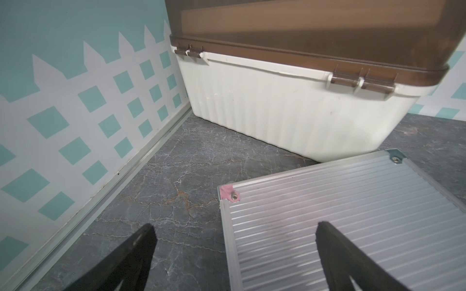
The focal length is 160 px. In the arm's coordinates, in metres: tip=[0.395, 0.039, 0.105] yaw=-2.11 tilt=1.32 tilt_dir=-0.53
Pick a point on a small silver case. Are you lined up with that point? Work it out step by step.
Small silver case: pixel (353, 227)
Where the gripper would land if lowered straight down: (237, 254)
Error right in the picture ≈ 0.093 m
Error up in the picture ≈ 0.017 m
Picture right, in the arm's axes = (cos(yaw), sin(yaw)) = (cos(-2.11), sin(-2.11)) = (-0.513, -0.858)
Picture up, in the arm's axes = (-sin(yaw), cos(yaw)) = (0.858, -0.513)
Move = error right × picture right + error up × picture up = 0.093 × (-0.513, -0.858) + 0.017 × (0.858, -0.513) = (-0.033, -0.089) m
New position = tip + move = (0.395, 0.039) + (-0.033, -0.089) = (0.362, -0.050) m
Length of the move = √((-0.033)² + (-0.089)²) = 0.095 m
Lined up (within 0.02 m)? 0.095 ≥ 0.02, so no
